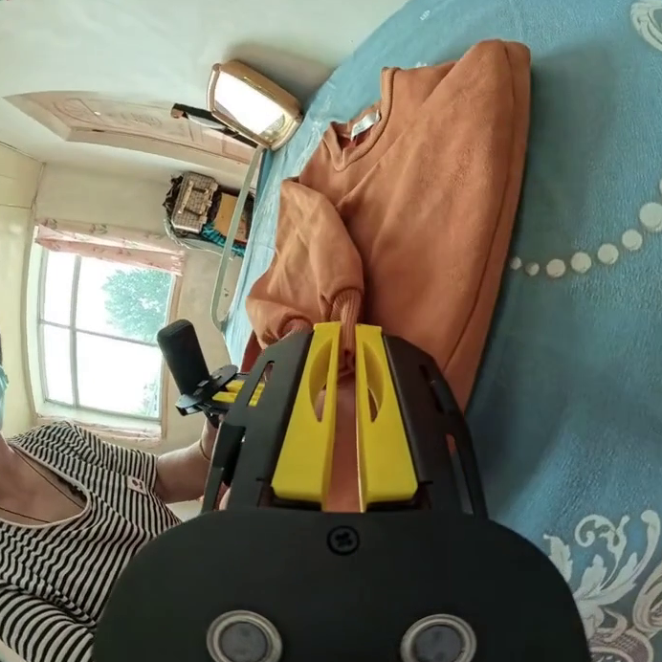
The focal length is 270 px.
Of the point at (190, 230) and the point at (185, 163), nearest the camera position is the point at (185, 163).
The distance from the camera to the point at (463, 559) is 0.04 m.
From the camera's viewpoint, the farther of the point at (452, 141) and the point at (119, 228) is the point at (119, 228).
